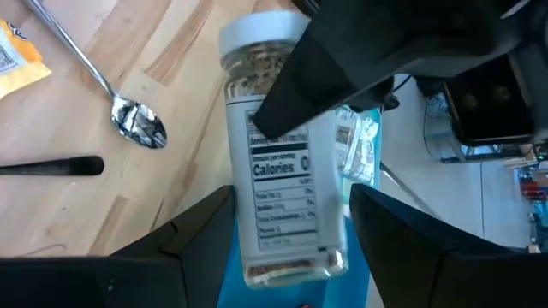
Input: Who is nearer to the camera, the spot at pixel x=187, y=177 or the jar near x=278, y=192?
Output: jar near x=278, y=192
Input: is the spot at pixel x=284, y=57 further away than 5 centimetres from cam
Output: Yes.
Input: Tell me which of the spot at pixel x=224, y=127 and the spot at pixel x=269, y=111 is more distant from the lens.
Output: spot at pixel x=224, y=127
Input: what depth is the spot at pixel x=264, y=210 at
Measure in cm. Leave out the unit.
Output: 10.7
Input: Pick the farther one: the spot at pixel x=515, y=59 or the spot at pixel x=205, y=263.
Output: spot at pixel x=515, y=59
